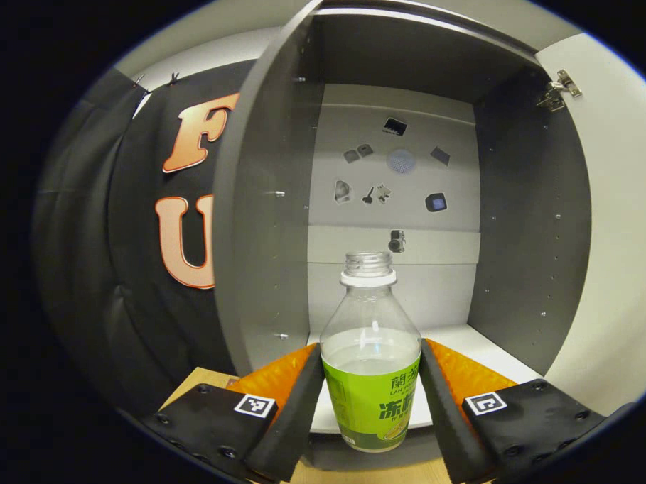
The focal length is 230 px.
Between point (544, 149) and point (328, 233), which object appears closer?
point (544, 149)

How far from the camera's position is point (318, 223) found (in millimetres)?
431

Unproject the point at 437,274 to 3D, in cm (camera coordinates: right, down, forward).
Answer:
(22.7, 7.5, 40.9)

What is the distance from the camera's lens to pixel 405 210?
0.412m

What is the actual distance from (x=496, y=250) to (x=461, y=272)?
0.094 m

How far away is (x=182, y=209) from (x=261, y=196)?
618 millimetres

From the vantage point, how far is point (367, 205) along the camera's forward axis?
42.0 centimetres

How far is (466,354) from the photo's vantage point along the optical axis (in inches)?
11.32

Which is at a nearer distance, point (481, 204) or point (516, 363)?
point (516, 363)

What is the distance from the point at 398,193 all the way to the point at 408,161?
0.269 feet

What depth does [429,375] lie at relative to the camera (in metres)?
0.092

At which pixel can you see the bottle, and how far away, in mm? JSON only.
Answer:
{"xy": [371, 352], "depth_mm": 107}

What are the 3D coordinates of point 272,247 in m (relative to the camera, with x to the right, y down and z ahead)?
(-0.050, 0.006, 0.219)

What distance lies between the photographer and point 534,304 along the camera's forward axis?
0.709ft

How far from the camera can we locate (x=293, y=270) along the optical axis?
31.2cm

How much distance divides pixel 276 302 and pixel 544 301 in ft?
1.174

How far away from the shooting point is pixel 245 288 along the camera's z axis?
15.4 cm

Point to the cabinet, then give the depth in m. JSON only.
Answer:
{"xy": [526, 217], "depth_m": 0.250}
